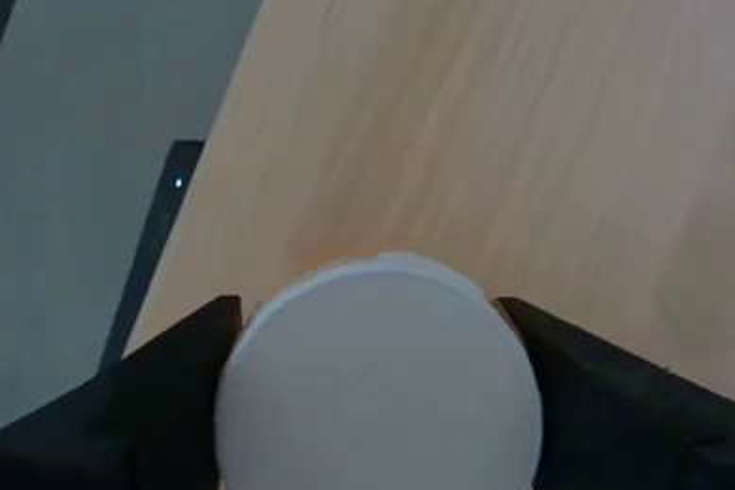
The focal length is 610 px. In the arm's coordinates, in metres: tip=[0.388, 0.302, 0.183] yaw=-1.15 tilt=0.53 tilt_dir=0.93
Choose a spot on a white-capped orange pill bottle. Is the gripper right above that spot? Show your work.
White-capped orange pill bottle: pixel (378, 402)
Spot straight below the gripper: (378, 330)
Gap right in the image ≈ 0.005 m
Gap up in the image ≈ -0.008 m
Image right, in the arm's axes = (cos(yaw), sin(yaw)) = (cos(-1.15), sin(-1.15)) = (0.408, -0.913)
Image up, in the arm's axes = (-sin(yaw), cos(yaw)) = (0.913, 0.408)
Move = gap right × image right + gap up × image up = 0.005 × (0.408, -0.913) + (-0.008) × (0.913, 0.408) = (-0.005, -0.008) m
Goal = tip + move = (0.388, 0.302) + (-0.005, -0.008) = (0.383, 0.294) m
Distance to move = √((-0.005)² + (-0.008)²) = 0.009 m
Lined up (within 0.02 m)? 0.009 < 0.02, so yes
